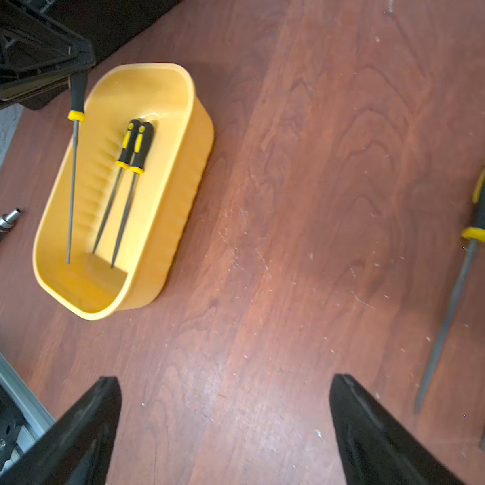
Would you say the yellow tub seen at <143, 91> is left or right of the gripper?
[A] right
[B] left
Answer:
B
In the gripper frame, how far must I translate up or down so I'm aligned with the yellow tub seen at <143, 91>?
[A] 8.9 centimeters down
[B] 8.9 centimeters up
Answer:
B
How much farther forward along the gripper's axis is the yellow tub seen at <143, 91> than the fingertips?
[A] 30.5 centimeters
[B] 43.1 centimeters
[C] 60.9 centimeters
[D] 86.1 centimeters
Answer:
A
